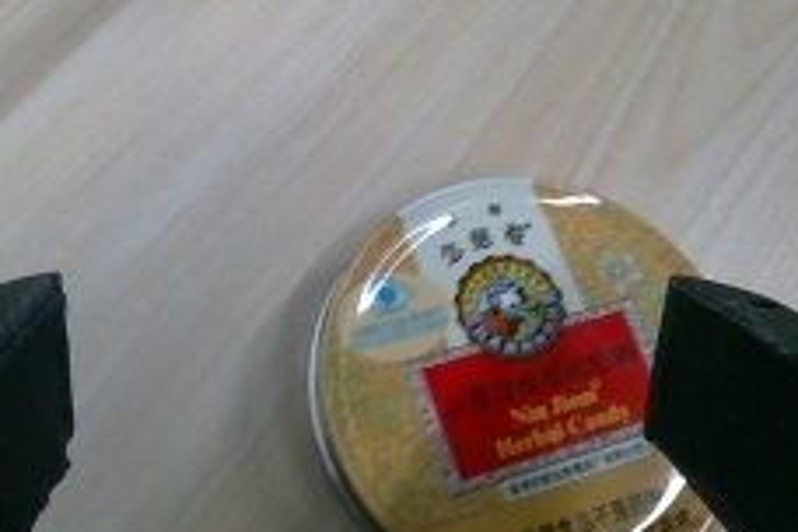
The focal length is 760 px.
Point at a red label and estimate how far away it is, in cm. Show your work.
Location: (523, 411)
Edges: (531, 358), (558, 452)
Span in the image = √((558 − 531)² + (452 − 358)²) = 98 px
Physical span ≈ 1.5 cm
Distance = focal length × physical span / span in the image = 760 × 1.5 / 98 = 11.6 cm
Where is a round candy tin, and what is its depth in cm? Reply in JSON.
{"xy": [502, 474], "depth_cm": 11.5}
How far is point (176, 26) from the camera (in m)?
0.17
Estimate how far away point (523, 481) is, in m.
0.12
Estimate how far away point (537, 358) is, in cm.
12.2
